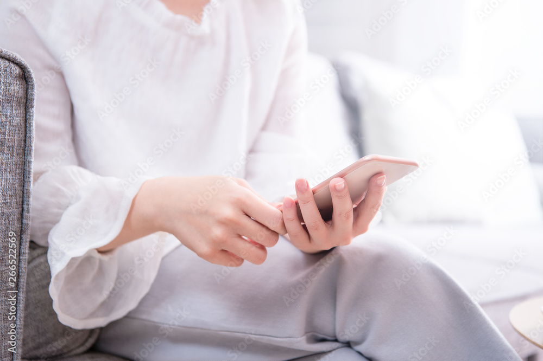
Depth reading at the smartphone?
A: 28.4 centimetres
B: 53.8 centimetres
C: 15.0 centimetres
B

